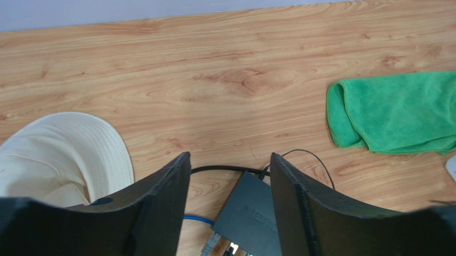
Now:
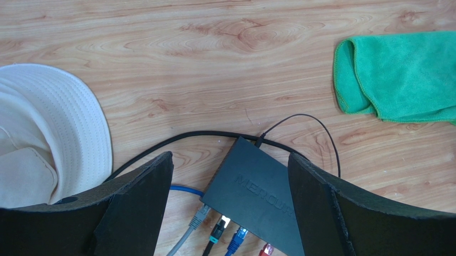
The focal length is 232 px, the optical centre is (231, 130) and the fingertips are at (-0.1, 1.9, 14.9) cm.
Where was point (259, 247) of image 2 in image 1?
out of view
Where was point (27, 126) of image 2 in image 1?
[70, 165]
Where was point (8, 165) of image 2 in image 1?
[57, 198]
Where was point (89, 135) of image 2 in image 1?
[115, 171]
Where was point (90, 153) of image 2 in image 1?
[116, 187]
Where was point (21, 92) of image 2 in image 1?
[65, 137]
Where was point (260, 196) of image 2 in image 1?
[265, 224]
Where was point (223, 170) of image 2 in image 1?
[231, 200]
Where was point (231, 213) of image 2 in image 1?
[239, 240]
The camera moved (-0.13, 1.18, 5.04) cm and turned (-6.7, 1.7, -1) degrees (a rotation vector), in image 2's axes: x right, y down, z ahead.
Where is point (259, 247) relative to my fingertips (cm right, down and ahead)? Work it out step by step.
Same point in image 1: out of view, so can't triangulate
Depth ≈ 32.9 cm
Right of the camera ≈ 4.1 cm
Down from the camera ≈ 16.8 cm
From the fingertips = (right, down, depth) − fingertips = (4.1, 16.8, 32.9) − (-0.1, 1.9, 14.9) = (4.2, 14.9, 18.0) cm
Between the fingers? no
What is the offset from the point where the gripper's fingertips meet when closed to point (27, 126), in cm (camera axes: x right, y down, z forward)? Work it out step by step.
Same point in image 1: (70, 165)
Lens distortion: small
Without the rotation = (70, 165) rotated by (6.7, -1.7, 1) degrees = (61, 135)
Disparity in x = 61 − 27 = 34 px
Pixels from centre = 61 − 231 = -170 px
Depth = (focal length × move right − pixels from centre × move ahead) ÷ disparity = (232 × (-0.13) − (-170) × 5.04) ÷ 34 = (-30.16 − (-856.8)) ÷ 34 = 826.64 ÷ 34 = 24.3 cm
Right of the camera ≈ -21.6 cm
Down from the camera ≈ -0.5 cm
From the fingertips = (right, down, depth) − fingertips = (-21.6, -0.5, 24.3) − (-0.1, 1.9, 14.9) = (-21.5, -2.4, 9.4) cm
Between the fingers? no
